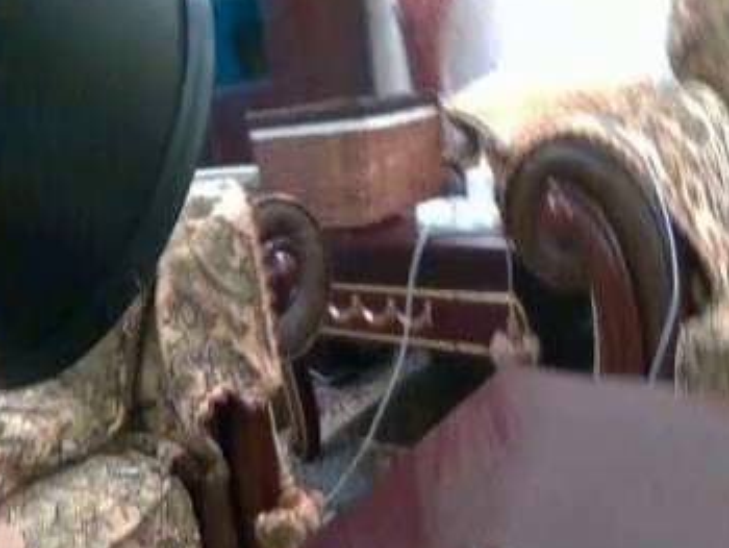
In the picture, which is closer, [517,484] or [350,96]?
[517,484]

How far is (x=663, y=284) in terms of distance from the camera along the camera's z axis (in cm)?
106.9

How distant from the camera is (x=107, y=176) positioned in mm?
317

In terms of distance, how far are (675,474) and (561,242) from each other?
0.695 m

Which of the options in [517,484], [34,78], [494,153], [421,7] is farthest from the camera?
[421,7]

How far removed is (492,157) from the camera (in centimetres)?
148.0

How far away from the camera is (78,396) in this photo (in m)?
0.934

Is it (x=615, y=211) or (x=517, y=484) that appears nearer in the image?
(x=517, y=484)

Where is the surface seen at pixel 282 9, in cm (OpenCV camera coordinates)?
(-24.9, -61.6, 222.6)

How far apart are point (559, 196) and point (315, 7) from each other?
1.347 metres

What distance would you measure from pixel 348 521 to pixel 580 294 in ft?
2.544

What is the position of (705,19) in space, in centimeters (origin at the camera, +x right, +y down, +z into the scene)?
(76.5, -43.0, 148.0)

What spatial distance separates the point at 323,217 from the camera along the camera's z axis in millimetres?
1706

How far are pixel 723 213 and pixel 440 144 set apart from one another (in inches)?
28.88

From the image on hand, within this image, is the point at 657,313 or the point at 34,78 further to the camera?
the point at 657,313

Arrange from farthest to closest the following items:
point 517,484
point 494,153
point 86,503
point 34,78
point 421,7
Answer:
point 421,7 > point 494,153 > point 86,503 > point 517,484 > point 34,78

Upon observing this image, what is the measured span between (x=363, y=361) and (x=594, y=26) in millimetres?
1059

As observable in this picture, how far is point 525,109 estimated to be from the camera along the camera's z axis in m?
1.604

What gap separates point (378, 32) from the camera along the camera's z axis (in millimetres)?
2468

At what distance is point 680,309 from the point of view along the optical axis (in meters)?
1.053

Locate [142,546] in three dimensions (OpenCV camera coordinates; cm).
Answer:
(-25.7, 24.0, 80.7)

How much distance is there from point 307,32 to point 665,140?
138.1 cm

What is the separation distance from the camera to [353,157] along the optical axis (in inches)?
63.36
